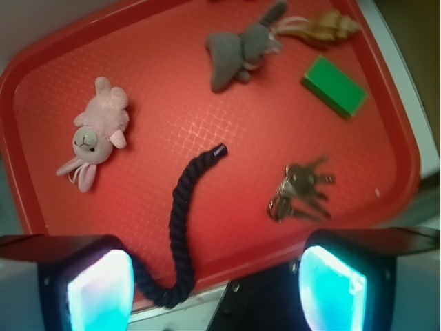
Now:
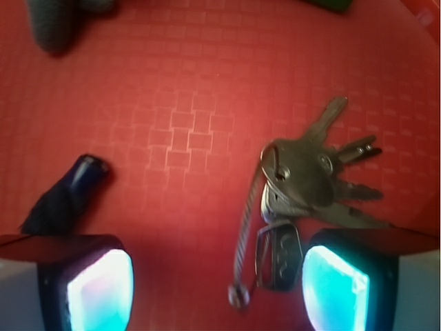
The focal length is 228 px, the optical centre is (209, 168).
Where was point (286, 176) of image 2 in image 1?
[294, 179]
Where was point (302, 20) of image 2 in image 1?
[326, 116]
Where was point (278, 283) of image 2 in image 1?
[276, 217]
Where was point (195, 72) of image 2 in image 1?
[273, 124]
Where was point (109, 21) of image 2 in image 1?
[244, 85]
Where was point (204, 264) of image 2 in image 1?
[250, 201]
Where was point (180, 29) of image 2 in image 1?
[273, 102]
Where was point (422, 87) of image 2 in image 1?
[367, 163]
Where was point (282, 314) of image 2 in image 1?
[273, 230]
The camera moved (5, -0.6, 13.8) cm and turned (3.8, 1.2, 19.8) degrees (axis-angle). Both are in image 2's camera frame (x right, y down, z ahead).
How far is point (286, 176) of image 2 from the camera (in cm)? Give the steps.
Same point in image 1: (294, 179)
Lens distortion: small
Without the rotation = (294, 179) rotated by (-3.8, -1.2, -19.8) degrees = (290, 165)
Shift in y = 165 - 176 = -11 px
Pixels from centre = 165 - 168 = -3 px
Depth = (focal length · move down - pixels from centre · move ahead) / shift = (228 · (-0.6) - (-3) · 13.8) / (-11) = (-136.8 - (-41.4)) / (-11) = -95.4 / (-11) = 8.7 cm
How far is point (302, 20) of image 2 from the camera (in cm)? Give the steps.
Same point in image 1: (326, 116)
Lens distortion: too large to triangulate
Depth by eye ≈ 10.2 cm
